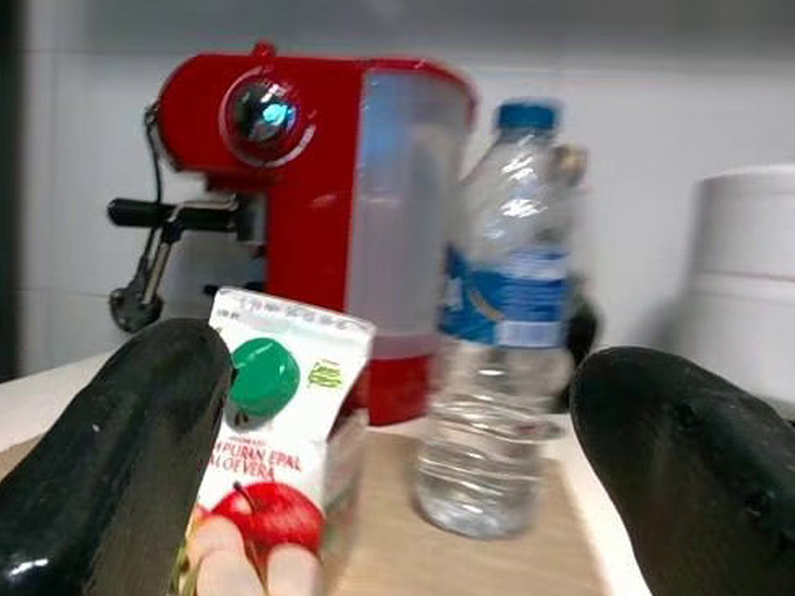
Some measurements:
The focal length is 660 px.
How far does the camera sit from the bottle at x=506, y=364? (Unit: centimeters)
29.8 cm
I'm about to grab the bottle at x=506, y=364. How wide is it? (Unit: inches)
2.2 in
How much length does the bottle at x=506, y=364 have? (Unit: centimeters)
20.7 cm
